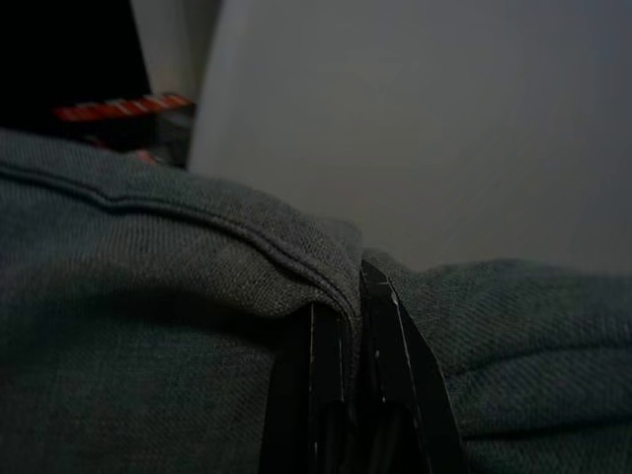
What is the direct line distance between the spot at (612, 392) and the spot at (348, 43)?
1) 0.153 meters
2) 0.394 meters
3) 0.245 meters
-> 3
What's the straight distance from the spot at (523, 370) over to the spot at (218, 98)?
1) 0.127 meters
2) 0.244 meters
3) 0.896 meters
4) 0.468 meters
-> 2
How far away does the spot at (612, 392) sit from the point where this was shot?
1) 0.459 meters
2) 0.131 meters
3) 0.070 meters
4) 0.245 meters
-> 3
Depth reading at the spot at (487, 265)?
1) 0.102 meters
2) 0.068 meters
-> 1
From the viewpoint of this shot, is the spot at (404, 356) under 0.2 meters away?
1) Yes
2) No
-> 1
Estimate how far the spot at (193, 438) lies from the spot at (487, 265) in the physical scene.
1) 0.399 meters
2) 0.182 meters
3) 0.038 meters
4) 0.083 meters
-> 4
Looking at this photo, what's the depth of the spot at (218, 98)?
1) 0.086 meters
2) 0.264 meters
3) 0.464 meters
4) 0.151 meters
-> 2
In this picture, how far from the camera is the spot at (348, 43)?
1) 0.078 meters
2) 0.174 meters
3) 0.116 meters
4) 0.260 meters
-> 4
